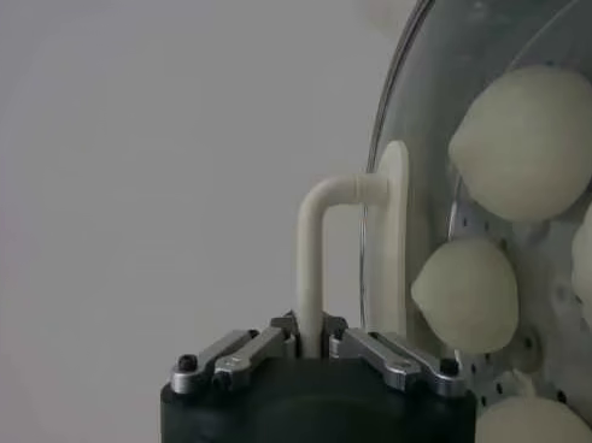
[request] i need the depth for the spot at [209, 69]
Report lengths in centimetres. A rough figure will do. Leave out the unit.
[reply] 50
[request] What distance is the spot at [285, 169] from the camera at? Report lengths in centimetres. A rough figure will do. Leave out the unit.
[reply] 51
[request] Range to the spot at [5, 294]? Report lengths in centimetres. A rough figure will do. Leave out the unit.
[reply] 48
[request] What's the z-distance of the spot at [44, 39] from the camera? Report lengths in centimetres. A rough figure will do. Leave out the unit.
[reply] 49
[request] Let me know the depth of the spot at [97, 362]. Report lengths in centimetres. A rough figure will do. Leave out the unit.
[reply] 48
